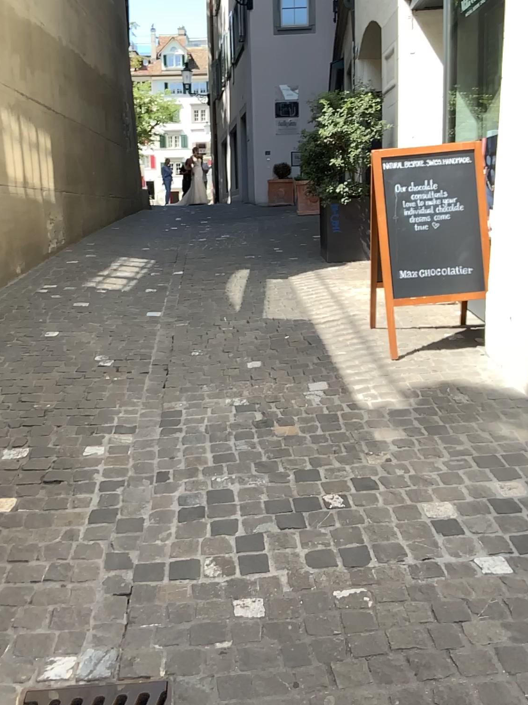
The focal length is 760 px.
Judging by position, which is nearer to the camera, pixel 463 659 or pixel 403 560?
pixel 463 659

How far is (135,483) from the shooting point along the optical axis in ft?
9.83

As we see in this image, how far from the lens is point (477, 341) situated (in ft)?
14.8

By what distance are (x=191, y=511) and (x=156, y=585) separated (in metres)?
0.44

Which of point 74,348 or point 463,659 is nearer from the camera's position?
point 463,659

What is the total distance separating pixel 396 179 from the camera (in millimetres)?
4814

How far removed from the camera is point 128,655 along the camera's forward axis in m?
2.09

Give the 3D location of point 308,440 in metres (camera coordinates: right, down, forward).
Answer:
(0.19, 0.38, 3.31)

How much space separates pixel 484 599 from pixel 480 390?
1647mm

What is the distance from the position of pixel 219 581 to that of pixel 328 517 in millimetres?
505

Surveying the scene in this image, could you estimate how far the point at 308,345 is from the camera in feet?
15.3

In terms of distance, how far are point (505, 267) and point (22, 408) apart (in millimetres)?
2462

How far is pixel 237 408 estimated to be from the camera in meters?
3.70

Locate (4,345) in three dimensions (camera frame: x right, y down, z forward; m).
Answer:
(-1.62, -0.05, 4.72)

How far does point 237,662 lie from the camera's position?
80.5 inches

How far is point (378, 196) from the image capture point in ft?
14.4

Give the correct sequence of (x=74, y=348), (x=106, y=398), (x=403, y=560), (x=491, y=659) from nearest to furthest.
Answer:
(x=491, y=659), (x=403, y=560), (x=106, y=398), (x=74, y=348)

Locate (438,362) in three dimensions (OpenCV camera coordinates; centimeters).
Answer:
(97, 6, 419)

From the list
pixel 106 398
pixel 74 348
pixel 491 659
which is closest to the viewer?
pixel 491 659

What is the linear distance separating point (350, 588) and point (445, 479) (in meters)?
0.78

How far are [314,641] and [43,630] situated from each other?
77 centimetres

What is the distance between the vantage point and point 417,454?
10.3 feet
